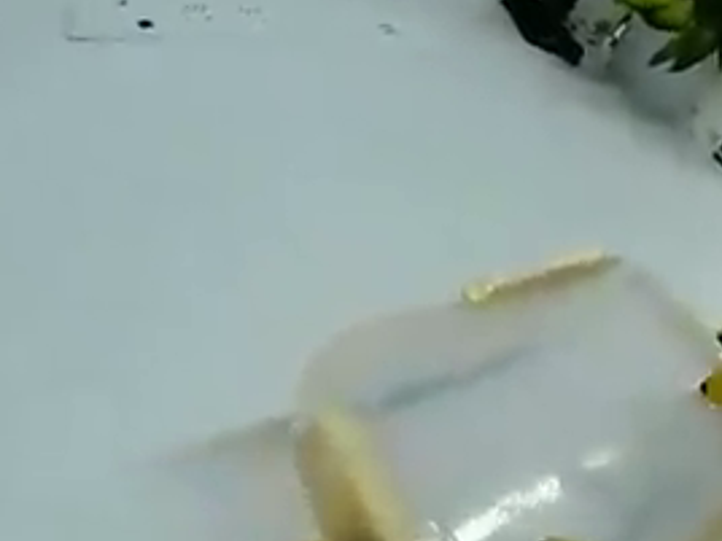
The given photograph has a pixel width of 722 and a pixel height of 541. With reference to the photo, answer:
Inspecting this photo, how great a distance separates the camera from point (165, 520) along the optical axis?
162 mm

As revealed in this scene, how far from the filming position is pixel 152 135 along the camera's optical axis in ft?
0.895

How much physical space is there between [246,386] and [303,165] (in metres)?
0.135

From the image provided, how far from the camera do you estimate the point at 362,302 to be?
9.97 inches

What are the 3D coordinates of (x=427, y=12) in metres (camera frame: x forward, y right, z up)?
(0.525, 0.059, 0.258)

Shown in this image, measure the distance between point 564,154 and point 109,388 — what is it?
0.376 meters

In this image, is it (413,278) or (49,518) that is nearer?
(49,518)

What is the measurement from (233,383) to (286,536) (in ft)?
0.196

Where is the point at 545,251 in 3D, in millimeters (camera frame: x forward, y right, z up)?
(331, 111, 12)

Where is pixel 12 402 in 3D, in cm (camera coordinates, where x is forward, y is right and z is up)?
(16.6, -12.2, -4.3)

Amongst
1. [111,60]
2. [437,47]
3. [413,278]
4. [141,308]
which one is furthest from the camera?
[437,47]

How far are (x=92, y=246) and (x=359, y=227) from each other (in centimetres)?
12.9

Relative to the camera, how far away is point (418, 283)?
0.274 metres

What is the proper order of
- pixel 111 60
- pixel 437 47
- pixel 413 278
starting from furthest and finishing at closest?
pixel 437 47 → pixel 111 60 → pixel 413 278

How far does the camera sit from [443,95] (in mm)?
411

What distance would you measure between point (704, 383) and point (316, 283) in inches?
6.50

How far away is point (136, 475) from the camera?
169 mm

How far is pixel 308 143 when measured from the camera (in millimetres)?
313

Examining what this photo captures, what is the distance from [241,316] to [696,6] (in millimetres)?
563

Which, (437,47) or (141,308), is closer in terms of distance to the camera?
(141,308)

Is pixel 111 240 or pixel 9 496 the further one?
pixel 111 240

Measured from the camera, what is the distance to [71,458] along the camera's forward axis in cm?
16.3

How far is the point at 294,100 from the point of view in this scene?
336mm
